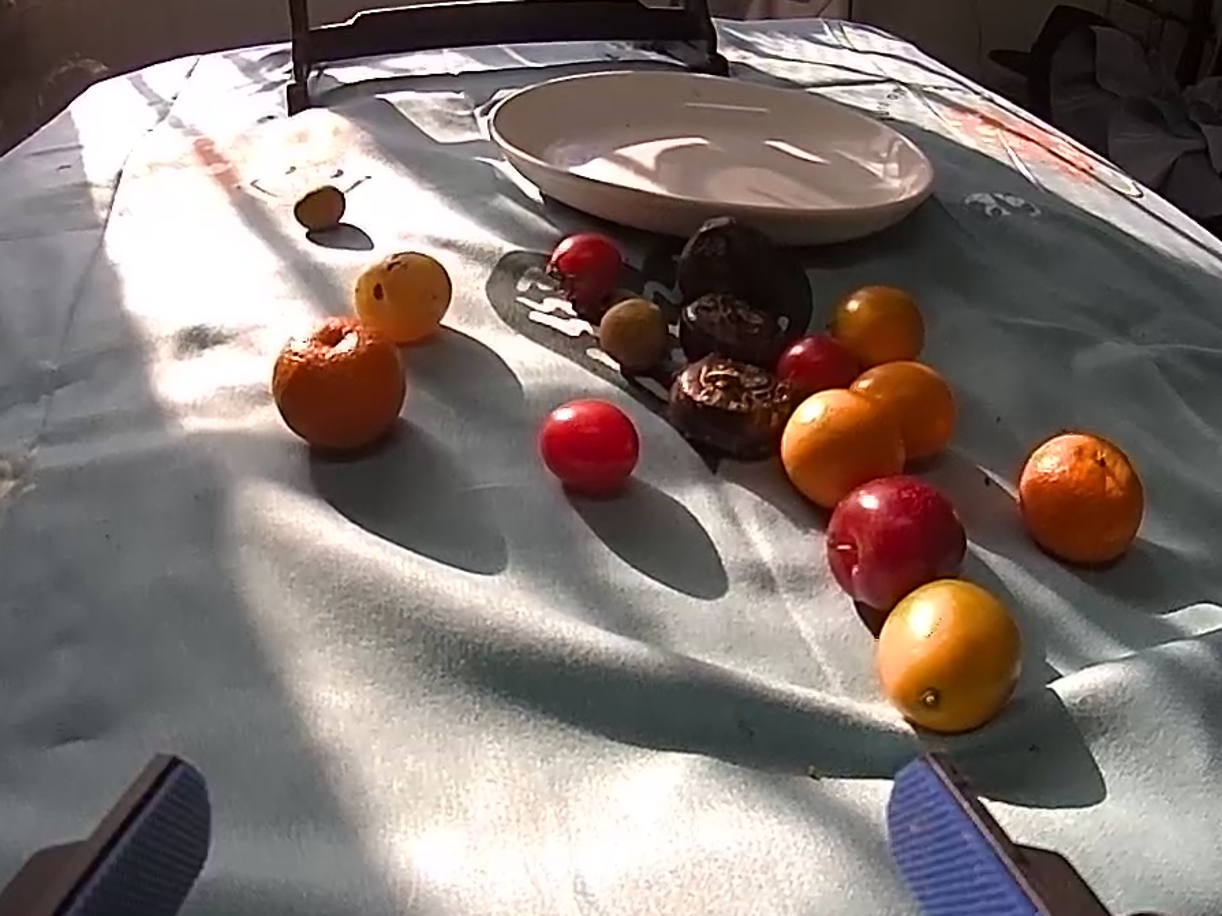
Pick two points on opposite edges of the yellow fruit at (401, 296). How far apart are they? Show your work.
Actual size ≈ 3.9 cm
Edges: (356, 278), (445, 314)
Size in pixels = √((445 − 356)² + (314 − 278)²) = 96 px
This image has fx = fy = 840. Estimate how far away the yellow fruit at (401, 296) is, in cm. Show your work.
Depth = focal length × actual size ÷ size in pixels = 840 × 3.9 ÷ 96 = 34.1 cm
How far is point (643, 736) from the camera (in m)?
0.200
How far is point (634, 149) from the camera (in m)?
0.481
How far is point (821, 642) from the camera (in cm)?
22.5
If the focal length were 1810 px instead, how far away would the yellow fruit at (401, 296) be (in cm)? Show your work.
Depth = focal length × actual size ÷ size in pixels = 1810 × 3.9 ÷ 96 = 73.5 cm
